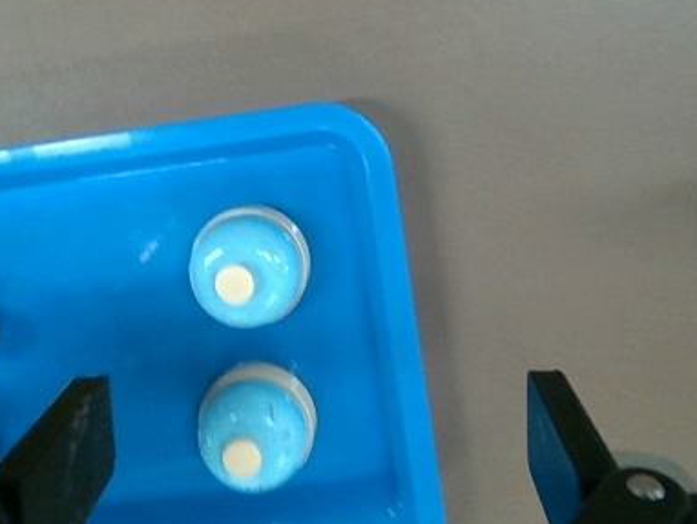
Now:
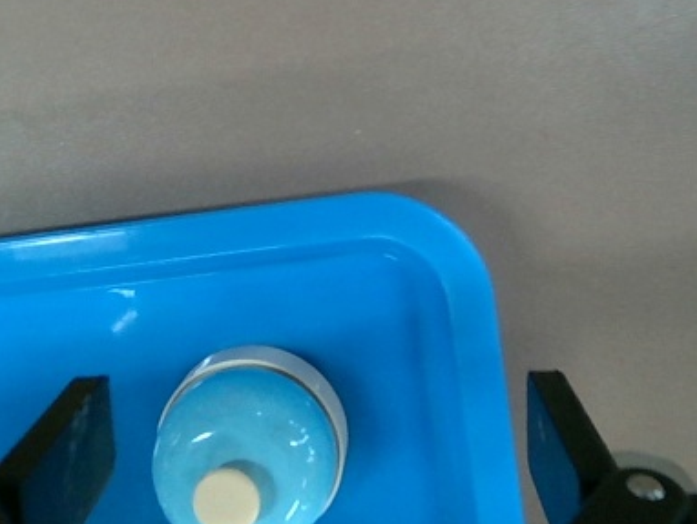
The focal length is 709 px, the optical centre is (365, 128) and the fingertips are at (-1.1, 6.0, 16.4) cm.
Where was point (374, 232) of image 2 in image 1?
[320, 126]
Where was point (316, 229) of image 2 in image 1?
[284, 124]
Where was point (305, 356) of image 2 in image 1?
[281, 210]
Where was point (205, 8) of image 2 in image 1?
out of view
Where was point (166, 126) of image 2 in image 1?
[193, 67]
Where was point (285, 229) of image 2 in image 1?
[265, 125]
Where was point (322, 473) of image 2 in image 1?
[292, 280]
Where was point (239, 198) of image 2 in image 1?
[237, 111]
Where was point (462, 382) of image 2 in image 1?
[377, 233]
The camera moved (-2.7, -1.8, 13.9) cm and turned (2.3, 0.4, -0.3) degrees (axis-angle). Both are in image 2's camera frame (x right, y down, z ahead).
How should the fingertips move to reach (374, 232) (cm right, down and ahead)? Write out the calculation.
Same point in image 1: (320, 126)
Lens distortion: small
With the camera's turn undone = (320, 126) rotated by (-2.3, -0.4, 0.3) degrees = (315, 154)
Parallax in y = 154 − 232 = -78 px
Pixels from centre = 154 − 128 = 26 px
Depth = (focal length × move down − pixels from centre × move ahead) ÷ parallax = (709 × (-1.8) − 26 × 13.9) ÷ (-78) = (-1276.2 − 361.4) ÷ (-78) = -1637.6 ÷ (-78) = 21.0 cm
Right of the camera = (x − centre x) × depth ÷ focal length = (374 − 365) × 21.0 ÷ 709 = 0.3 cm
Down from the camera = (y − centre y) × depth ÷ focal length = (232 − 128) × 21.0 ÷ 709 = 3.1 cm
Offset = (right, down, depth) − fingertips = (0.3, 3.1, 21.0) − (-1.1, 6.0, 16.4) = (1.4, -2.9, 4.6) cm
Between the fingers? no
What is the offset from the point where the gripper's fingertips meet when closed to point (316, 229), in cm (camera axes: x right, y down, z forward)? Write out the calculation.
Same point in image 1: (284, 124)
Lens distortion: small
With the camera's turn undone = (284, 124) rotated by (-2.3, -0.4, 0.3) degrees = (279, 152)
Parallax in y = 152 − 229 = -77 px
Pixels from centre = 152 − 128 = 24 px
Depth = (focal length × move down − pixels from centre × move ahead) ÷ parallax = (709 × (-1.8) − 24 × 13.9) ÷ (-77) = (-1276.2 − 333.6) ÷ (-77) = -1609.8 ÷ (-77) = 20.9 cm
Right of the camera = (x − centre x) × depth ÷ focal length = (316 − 365) × 20.9 ÷ 709 = -1.4 cm
Down from the camera = (y − centre y) × depth ÷ focal length = (229 − 128) × 20.9 ÷ 709 = 3.0 cm
Offset = (right, down, depth) − fingertips = (-1.4, 3.0, 20.9) − (-1.1, 6.0, 16.4) = (-0.3, -3.0, 4.5) cm
Between the fingers? no
